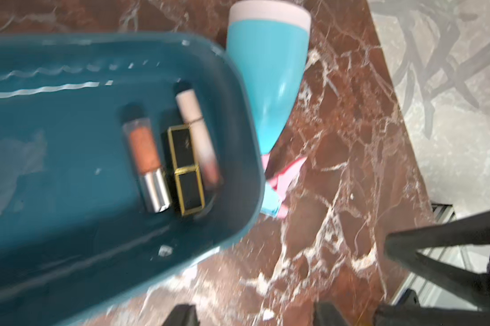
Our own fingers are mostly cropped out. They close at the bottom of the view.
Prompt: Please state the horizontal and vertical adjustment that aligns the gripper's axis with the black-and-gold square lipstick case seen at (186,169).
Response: Left: 62mm; down: 51mm

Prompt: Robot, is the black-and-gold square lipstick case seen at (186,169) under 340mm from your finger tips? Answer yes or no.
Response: Yes

